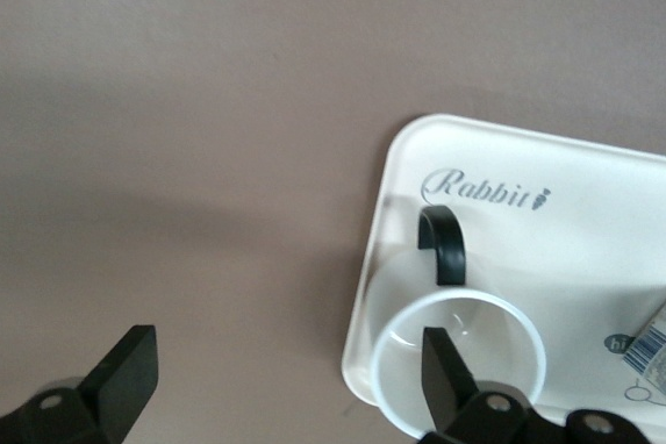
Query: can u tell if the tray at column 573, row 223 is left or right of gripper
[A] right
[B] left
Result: [A] right
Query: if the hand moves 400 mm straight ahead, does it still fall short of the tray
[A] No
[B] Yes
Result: [A] No
